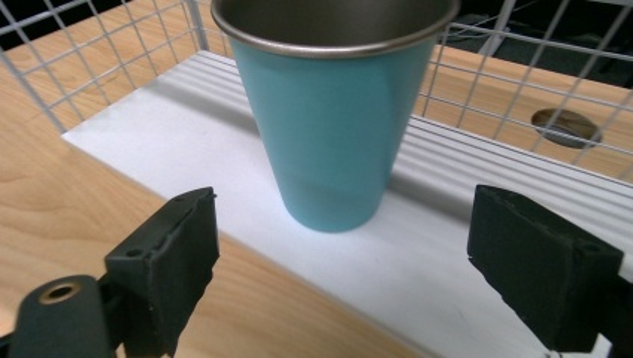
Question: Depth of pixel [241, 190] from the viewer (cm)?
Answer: Approx. 20.9 cm.

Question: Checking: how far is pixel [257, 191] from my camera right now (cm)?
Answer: Approx. 20.8 cm.

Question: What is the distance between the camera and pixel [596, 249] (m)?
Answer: Approx. 0.062 m.

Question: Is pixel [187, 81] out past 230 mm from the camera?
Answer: Yes.

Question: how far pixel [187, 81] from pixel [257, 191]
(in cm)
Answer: Approx. 15.8 cm.

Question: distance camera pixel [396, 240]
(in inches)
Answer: Approx. 7.1 in.

